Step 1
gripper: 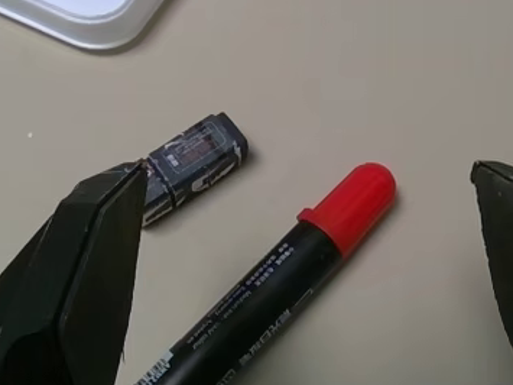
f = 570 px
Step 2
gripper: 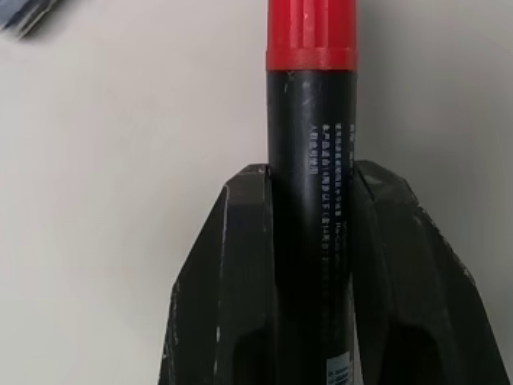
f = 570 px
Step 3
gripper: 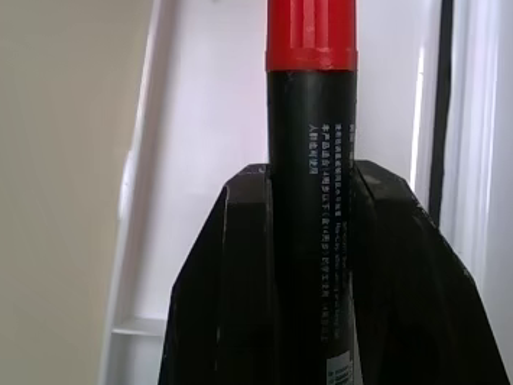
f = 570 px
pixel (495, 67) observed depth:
0.15 meters
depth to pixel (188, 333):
0.08 meters
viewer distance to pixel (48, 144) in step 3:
0.16 meters
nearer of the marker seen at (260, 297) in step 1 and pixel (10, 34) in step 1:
The marker seen at (260, 297) in step 1
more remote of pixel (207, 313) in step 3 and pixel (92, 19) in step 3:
Pixel (92, 19) in step 3
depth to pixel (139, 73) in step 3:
0.16 meters
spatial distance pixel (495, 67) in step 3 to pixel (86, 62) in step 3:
0.11 meters
